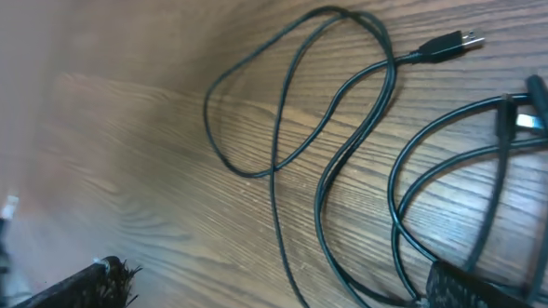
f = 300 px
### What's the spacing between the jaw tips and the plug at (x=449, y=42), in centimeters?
The plug at (x=449, y=42) is 20.8 cm away.

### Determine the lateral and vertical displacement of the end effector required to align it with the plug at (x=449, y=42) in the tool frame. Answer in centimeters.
Move the gripper 11.8 cm right and 6.3 cm up.

